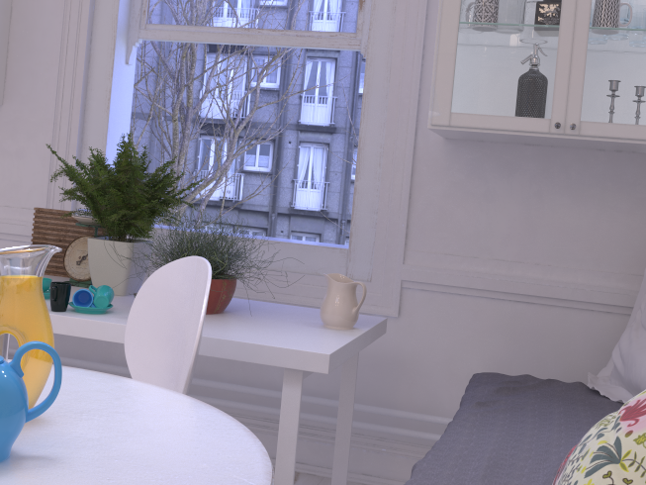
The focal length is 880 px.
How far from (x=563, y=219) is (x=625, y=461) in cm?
194

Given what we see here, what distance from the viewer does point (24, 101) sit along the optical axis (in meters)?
3.52

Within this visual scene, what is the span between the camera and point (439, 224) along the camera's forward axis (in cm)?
310

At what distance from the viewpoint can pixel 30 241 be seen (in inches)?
138

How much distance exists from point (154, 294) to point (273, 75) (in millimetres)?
4852

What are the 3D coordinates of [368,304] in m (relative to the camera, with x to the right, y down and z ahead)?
(0.16, 0.22, 3.17)

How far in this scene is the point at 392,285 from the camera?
3.14m

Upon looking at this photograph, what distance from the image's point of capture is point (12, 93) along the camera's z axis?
139 inches

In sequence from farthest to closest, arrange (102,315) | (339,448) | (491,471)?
(339,448) → (102,315) → (491,471)

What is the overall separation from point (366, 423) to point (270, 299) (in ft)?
1.84

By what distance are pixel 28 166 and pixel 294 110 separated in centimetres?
339

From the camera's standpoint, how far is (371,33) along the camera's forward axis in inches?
125

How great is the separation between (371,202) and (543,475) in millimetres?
1567

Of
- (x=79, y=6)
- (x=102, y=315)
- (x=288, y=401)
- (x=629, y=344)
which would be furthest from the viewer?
(x=79, y=6)

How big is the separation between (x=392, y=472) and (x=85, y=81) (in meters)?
1.90

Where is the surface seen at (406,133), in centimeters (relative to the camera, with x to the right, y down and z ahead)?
(30, -39, 311)

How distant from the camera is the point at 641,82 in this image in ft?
8.30

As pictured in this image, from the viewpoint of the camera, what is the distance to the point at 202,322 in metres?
1.77

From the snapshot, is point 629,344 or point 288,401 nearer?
point 288,401

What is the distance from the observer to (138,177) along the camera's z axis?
2.75m

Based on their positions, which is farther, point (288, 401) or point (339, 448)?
point (339, 448)

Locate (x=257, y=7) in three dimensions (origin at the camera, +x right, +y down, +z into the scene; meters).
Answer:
(-0.26, -0.92, 3.40)

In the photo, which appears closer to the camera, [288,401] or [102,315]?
[288,401]
